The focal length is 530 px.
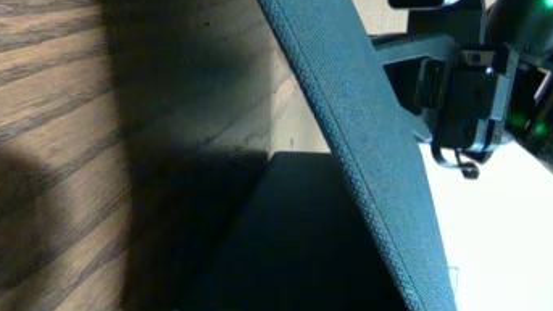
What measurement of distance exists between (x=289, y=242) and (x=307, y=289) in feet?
0.11

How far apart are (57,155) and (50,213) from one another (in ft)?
0.04

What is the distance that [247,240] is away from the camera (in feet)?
0.68

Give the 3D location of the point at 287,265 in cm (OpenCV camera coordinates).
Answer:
(0.3, 3.9, 18.9)

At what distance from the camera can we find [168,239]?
156 mm

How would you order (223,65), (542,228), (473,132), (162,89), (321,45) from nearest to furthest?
(321,45), (162,89), (223,65), (473,132), (542,228)

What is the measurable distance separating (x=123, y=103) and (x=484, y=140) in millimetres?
261

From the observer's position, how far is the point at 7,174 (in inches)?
3.22

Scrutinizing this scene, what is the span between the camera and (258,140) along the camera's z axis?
0.907ft

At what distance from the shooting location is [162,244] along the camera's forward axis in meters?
0.15

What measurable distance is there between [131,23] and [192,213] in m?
0.07

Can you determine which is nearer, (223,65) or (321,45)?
(321,45)

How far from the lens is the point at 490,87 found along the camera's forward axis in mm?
324

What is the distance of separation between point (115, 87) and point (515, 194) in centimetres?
94.0

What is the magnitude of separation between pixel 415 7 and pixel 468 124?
0.09 metres

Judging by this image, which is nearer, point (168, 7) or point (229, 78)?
point (168, 7)

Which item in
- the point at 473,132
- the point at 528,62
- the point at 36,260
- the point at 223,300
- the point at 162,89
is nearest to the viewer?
the point at 36,260

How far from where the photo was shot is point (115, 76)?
4.66 inches

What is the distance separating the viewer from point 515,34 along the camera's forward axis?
380mm

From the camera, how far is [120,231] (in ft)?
0.41

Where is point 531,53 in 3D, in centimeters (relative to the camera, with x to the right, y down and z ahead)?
(17.2, -6.9, 38.4)

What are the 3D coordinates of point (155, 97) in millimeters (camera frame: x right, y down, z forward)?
(-34, -16, 141)
